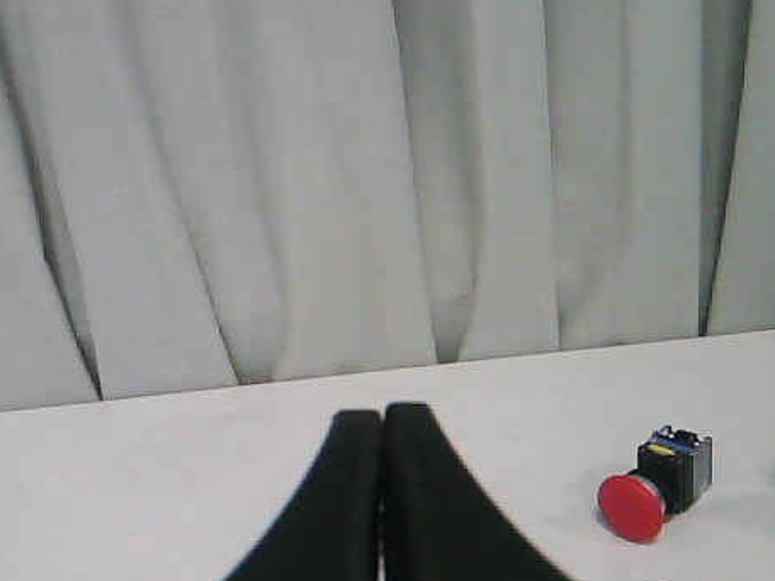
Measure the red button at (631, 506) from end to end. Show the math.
True span ≈ 3.5 cm
Edge pixels: (631, 476), (631, 539)
Span in the image = 539 − 476 = 63 px
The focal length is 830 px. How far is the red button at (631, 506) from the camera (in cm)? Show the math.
Distance = focal length × true span ÷ span in the image = 830 × 3.5 ÷ 63 = 46.1 cm
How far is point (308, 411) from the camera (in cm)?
64.2
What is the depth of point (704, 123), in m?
0.633
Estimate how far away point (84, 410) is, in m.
0.678
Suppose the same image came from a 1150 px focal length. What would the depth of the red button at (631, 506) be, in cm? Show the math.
Distance = focal length × true span ÷ span in the image = 1150 × 3.5 ÷ 63 = 63.9 cm
